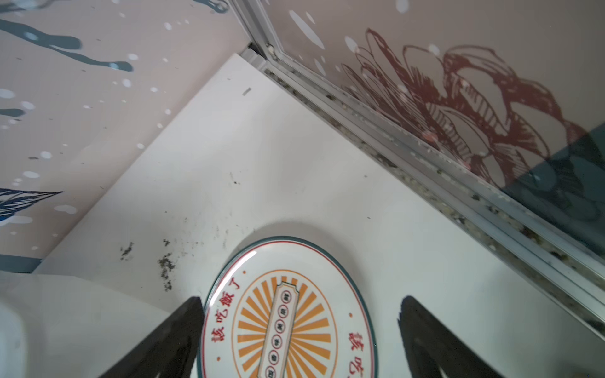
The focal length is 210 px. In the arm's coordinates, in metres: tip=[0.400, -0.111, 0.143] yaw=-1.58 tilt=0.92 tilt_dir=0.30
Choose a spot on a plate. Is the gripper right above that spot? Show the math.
Plate: at (288, 324)
Where the gripper would land: (348, 292)
Error right in the image ≈ -0.063 m
Error up in the image ≈ -0.029 m
Image right, in the arm's axes = (cos(yaw), sin(yaw)) = (cos(-1.58), sin(-1.58)) = (-0.009, -1.000)
Image up, in the arm's axes = (-sin(yaw), cos(yaw)) = (1.000, -0.009)
Move = error right * image right + error up * image up = -0.063 * (-0.009, -1.000) + (-0.029) * (1.000, -0.009) = (-0.028, 0.063) m
Target = tip + move = (0.400, -0.111) + (-0.028, 0.063) = (0.372, -0.048) m
Length of the move = sqrt((-0.028)^2 + 0.063^2) = 0.069 m
Lined up (within 0.02 m)? 0.069 >= 0.02, so no
